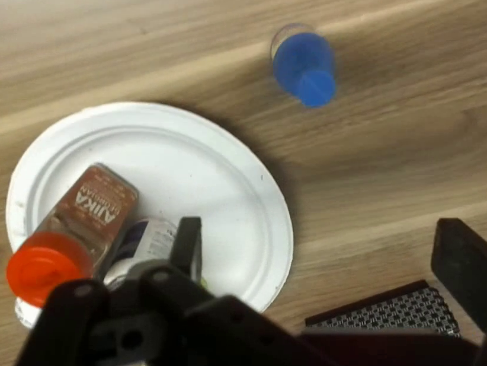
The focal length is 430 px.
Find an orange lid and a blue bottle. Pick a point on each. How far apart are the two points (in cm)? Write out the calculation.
Orange lid: at (49, 263), depth: about 23.5 cm
Blue bottle: at (302, 52), depth: about 21.6 cm
Offset across the image: about 17.2 cm
Depth offset = 23.5 - 21.6 = 1.9 cm
Total distance = sqrt(offset across the image^2 + depth offset^2) = sqrt(17.2^2 + 1.9^2) = 17.3 cm
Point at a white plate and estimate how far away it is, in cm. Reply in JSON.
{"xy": [196, 174], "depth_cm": 32.7}
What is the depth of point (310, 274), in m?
0.365
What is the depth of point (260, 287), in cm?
35.2
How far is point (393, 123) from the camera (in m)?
0.309
